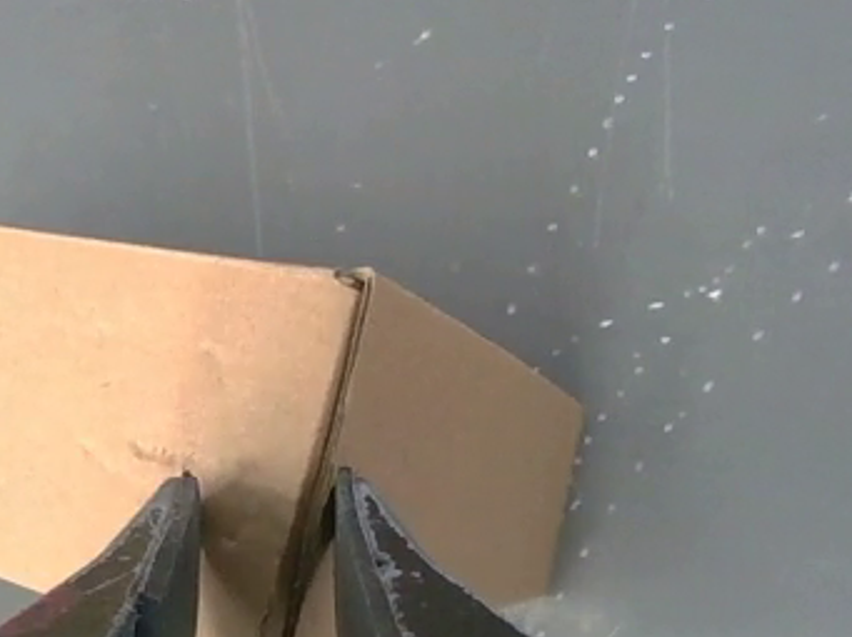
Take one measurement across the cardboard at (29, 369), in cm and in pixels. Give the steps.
Actual size ≈ 6.0 cm
Edges: (2, 575), (48, 236)
Apparent size = √((48 − 2)² + (575 − 236)²) = 342 px
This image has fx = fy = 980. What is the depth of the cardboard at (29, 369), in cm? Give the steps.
Distance = focal length × actual size / apparent size = 980 × 6.0 / 342 = 17.2 cm
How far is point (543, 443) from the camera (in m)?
0.27
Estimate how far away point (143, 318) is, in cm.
16.6
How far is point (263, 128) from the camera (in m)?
0.38
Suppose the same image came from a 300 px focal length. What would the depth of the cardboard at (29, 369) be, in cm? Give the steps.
Distance = focal length × actual size / apparent size = 300 × 6.0 / 342 = 5.3 cm
